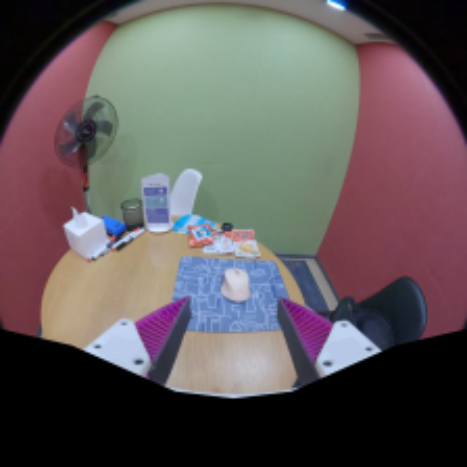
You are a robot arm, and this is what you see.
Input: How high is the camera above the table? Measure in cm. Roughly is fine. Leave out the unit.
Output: 37
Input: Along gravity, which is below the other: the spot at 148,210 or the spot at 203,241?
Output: spot at 203,241
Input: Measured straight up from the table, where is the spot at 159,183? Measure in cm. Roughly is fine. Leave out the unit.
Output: 18
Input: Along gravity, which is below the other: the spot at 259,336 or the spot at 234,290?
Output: spot at 259,336
